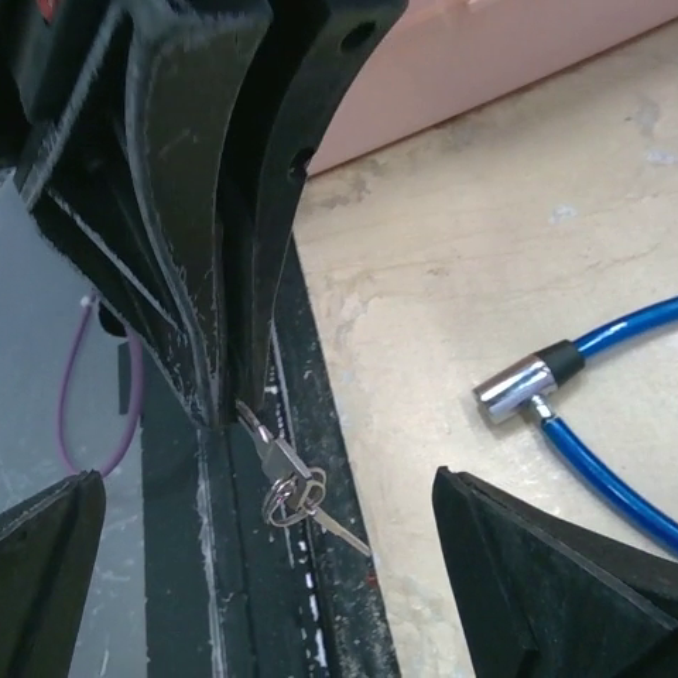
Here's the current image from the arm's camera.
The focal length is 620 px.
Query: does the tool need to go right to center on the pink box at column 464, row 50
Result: yes
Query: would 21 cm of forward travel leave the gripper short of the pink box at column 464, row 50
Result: yes
